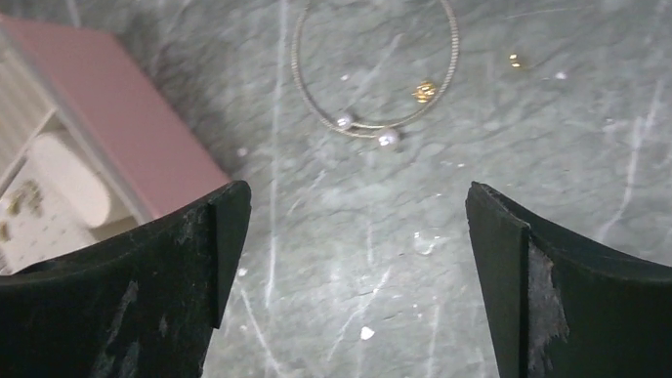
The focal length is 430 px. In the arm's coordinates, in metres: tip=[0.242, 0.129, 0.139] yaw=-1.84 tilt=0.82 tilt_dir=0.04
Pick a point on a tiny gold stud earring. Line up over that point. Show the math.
Tiny gold stud earring: at (425, 90)
Where the gripper would land: (428, 151)
Error right in the picture ~ -0.003 m
Error up in the picture ~ 0.040 m
Picture right, in the arm's axes = (cos(yaw), sin(yaw)) = (cos(-1.84), sin(-1.84)) = (-0.266, -0.964)
Picture up, in the arm's axes = (-sin(yaw), cos(yaw)) = (0.964, -0.266)
Move = error right * picture right + error up * picture up = -0.003 * (-0.266, -0.964) + 0.040 * (0.964, -0.266) = (0.039, -0.008) m
Target = tip + move = (0.242, 0.129) + (0.039, -0.008) = (0.281, 0.121) m
Distance to move = sqrt(0.039**2 + (-0.008)**2) = 0.040 m
Lined up before the move (within 0.02 m)? 0.040 >= 0.02, so no
